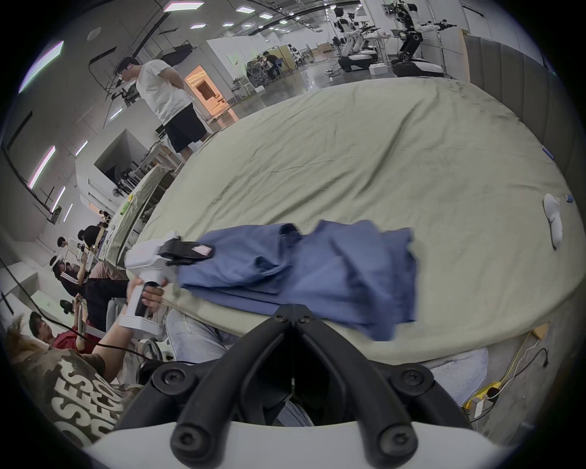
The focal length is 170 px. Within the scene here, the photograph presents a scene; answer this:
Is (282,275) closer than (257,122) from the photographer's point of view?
Yes

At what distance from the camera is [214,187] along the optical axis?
0.545 metres

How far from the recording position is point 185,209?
0.571m

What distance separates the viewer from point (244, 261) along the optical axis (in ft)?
0.824

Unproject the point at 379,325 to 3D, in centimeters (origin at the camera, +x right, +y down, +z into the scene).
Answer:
(9.5, 10.0, 15.9)

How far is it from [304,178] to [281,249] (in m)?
0.196

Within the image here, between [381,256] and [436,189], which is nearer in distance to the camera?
[381,256]

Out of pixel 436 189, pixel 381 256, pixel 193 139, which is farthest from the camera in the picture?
pixel 193 139

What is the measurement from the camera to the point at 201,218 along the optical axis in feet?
1.544

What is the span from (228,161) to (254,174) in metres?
0.253

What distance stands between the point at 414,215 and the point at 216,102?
8.797 m

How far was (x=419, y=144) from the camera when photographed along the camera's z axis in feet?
0.961

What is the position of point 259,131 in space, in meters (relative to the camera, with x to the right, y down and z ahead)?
(-0.146, -0.460, 0.674)

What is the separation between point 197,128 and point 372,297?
74.74 inches

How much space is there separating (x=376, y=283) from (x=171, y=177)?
2.185 m

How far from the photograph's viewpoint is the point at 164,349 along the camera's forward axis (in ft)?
2.157

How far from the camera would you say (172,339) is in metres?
0.317

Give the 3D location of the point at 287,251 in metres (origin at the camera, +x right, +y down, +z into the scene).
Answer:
(-0.008, 0.024, 0.250)

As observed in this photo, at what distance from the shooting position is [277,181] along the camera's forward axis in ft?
1.337

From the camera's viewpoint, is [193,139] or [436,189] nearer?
[436,189]

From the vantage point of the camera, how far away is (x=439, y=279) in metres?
0.171

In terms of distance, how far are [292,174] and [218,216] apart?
8.74 inches

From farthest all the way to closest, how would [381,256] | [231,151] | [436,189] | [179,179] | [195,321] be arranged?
[179,179] > [231,151] > [195,321] > [436,189] > [381,256]
